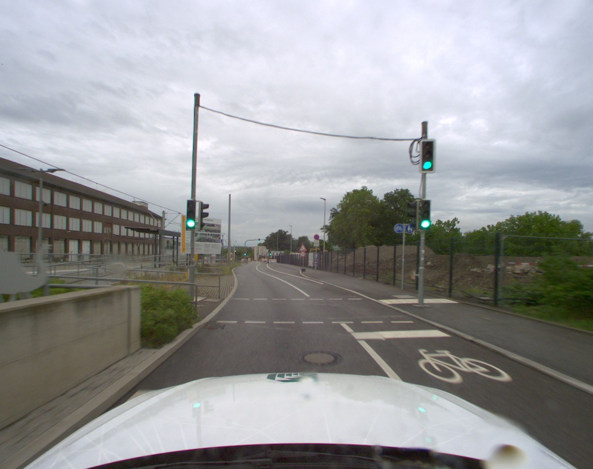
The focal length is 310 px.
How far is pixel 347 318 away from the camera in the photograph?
7.55m

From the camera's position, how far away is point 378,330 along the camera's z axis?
6.11m

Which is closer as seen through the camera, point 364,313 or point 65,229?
point 364,313

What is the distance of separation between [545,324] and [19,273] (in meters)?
9.54

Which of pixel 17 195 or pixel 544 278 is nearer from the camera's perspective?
pixel 544 278

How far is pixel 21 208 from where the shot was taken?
49272 millimetres

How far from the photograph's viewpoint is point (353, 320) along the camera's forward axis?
7.17 meters

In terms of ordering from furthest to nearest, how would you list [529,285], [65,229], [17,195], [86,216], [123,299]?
[86,216] > [65,229] > [17,195] > [529,285] > [123,299]

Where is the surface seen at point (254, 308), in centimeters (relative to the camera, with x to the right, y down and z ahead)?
(-127, 222, 911)

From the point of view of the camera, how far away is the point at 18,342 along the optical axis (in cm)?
263

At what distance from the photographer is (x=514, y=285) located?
32.8 ft

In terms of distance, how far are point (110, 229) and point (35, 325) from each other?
84688 mm

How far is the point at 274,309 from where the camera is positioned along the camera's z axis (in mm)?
8929

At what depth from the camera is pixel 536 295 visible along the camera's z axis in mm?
8968

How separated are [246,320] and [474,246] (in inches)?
292

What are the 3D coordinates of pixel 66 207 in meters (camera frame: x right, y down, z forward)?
(-45.12, -5.20, 59.52)

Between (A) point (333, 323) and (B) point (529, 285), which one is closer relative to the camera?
(A) point (333, 323)

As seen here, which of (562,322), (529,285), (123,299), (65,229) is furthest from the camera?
(65,229)

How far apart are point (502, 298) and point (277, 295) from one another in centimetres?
748

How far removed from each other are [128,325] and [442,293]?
10632 millimetres

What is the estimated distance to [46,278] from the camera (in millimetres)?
4449

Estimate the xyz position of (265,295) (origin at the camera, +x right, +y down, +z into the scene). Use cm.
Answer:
(-125, 243, 1219)

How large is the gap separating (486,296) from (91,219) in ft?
255
